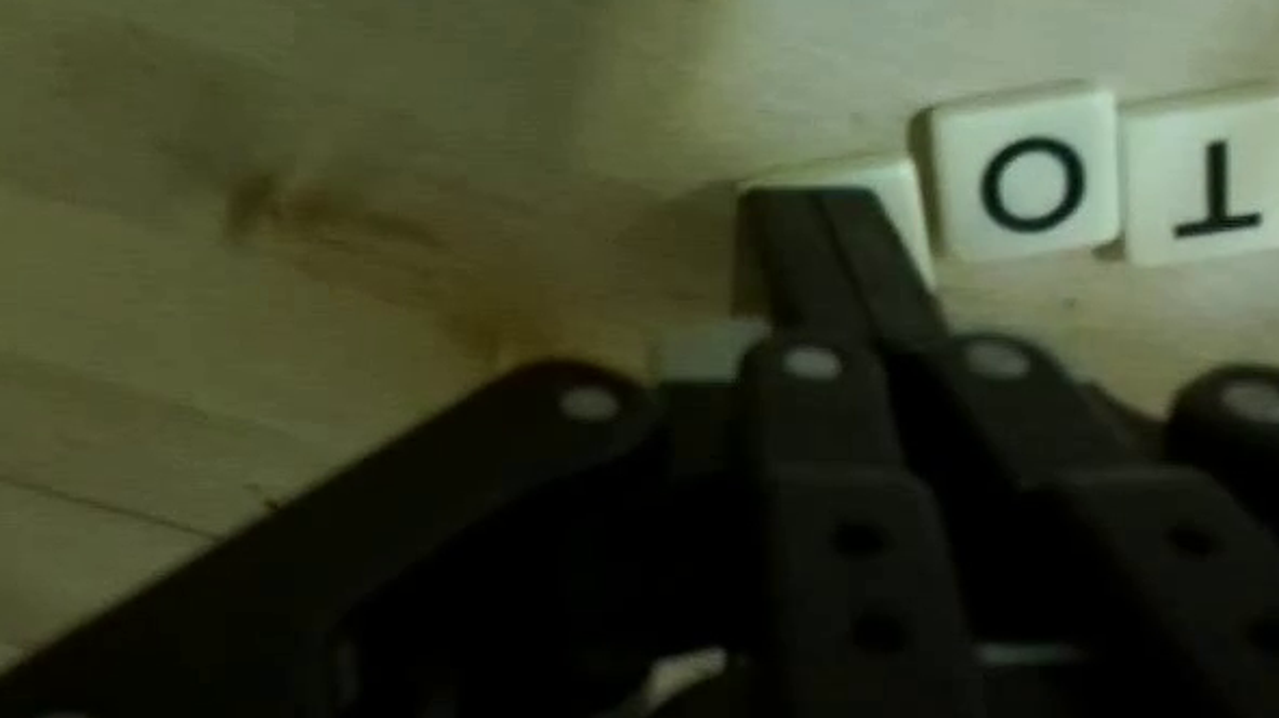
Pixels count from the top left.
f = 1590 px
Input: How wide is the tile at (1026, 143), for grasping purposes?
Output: I'd say 1.9 cm.
